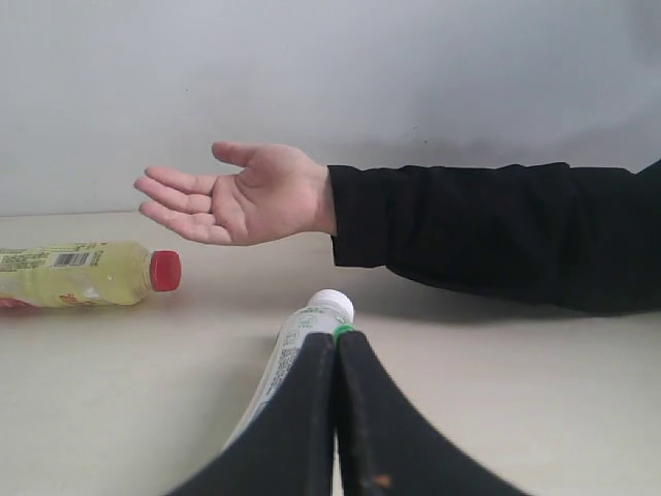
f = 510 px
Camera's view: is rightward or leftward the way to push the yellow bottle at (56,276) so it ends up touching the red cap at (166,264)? Rightward
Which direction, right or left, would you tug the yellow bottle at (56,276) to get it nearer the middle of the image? Right
